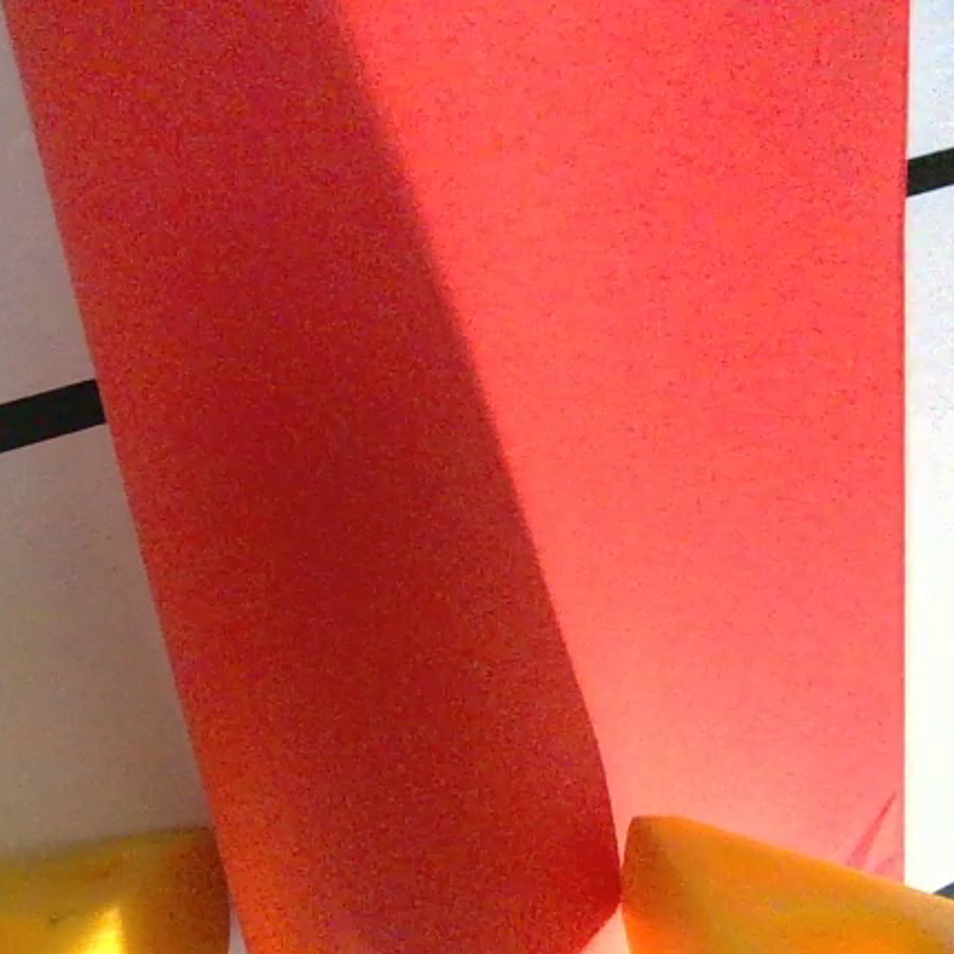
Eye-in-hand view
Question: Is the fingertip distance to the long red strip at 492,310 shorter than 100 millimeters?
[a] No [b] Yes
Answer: b

